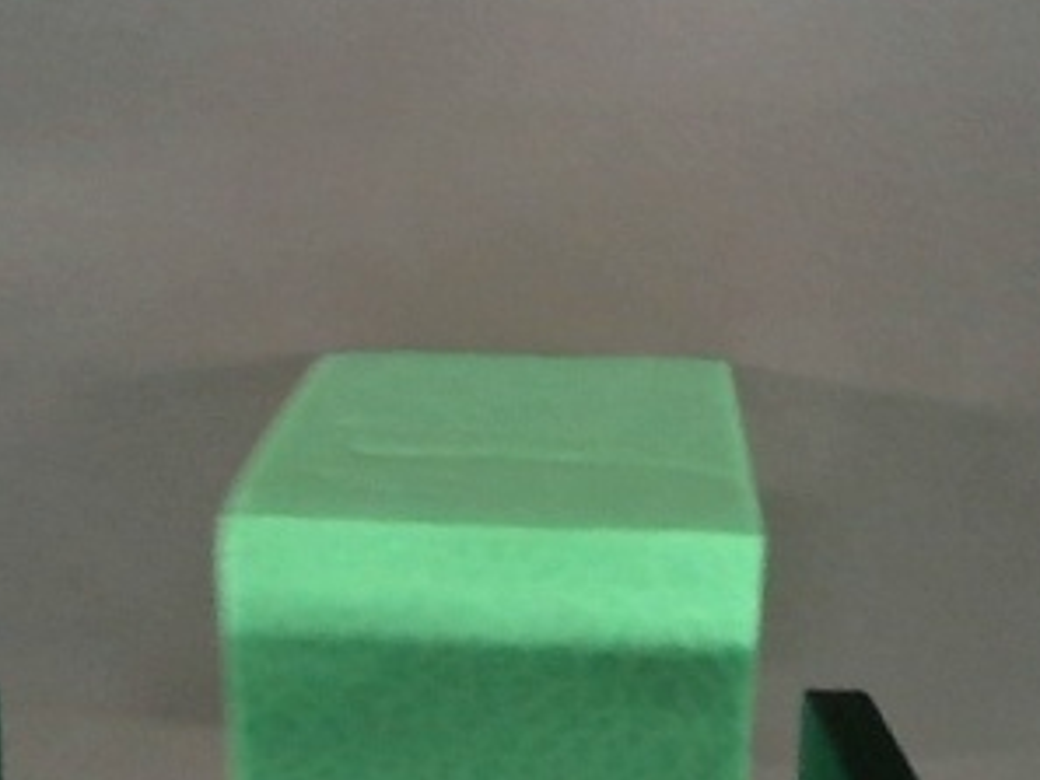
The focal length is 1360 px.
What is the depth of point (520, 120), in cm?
18.5
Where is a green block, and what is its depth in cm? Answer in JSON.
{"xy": [495, 557], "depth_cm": 13.2}
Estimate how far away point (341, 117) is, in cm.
18.8
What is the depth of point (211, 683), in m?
0.231
